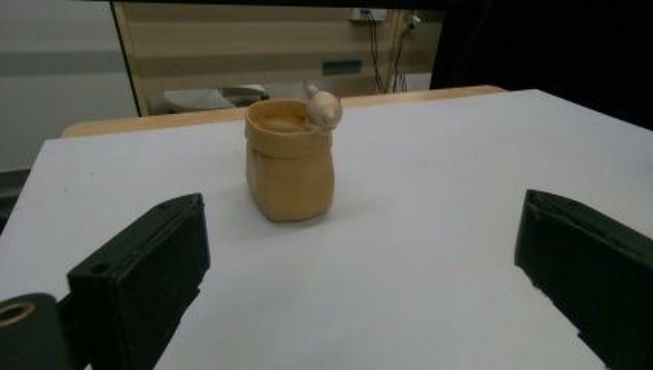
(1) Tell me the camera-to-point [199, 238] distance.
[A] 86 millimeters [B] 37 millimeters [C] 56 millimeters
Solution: A
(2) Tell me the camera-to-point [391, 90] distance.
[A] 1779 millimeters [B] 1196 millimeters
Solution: A
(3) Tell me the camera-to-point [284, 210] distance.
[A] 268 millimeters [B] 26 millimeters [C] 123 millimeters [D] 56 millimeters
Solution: A
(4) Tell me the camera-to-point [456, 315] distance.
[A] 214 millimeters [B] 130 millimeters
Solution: A
